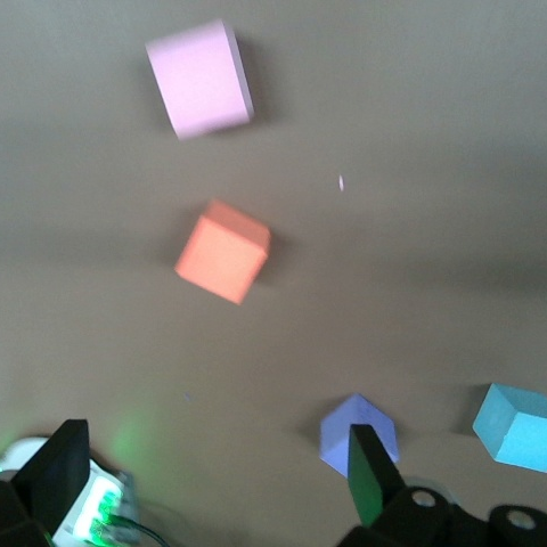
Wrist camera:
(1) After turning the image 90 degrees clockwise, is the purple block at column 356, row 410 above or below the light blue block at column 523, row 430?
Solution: Above
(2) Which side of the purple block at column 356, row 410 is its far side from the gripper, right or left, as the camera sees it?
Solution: Right
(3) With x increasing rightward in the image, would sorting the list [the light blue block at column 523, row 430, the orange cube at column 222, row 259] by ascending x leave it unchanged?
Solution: No
